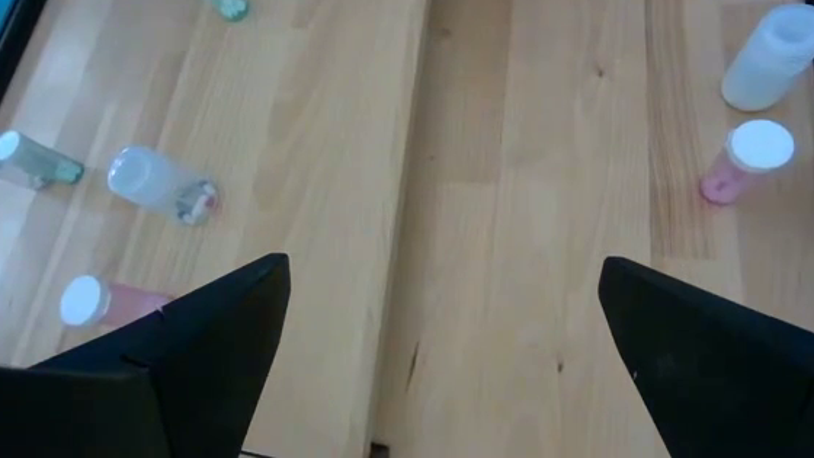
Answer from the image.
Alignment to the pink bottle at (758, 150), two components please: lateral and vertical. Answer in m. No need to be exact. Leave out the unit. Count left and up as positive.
(-0.17, 0.00)
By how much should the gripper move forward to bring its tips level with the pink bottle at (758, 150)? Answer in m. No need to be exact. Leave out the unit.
0.13
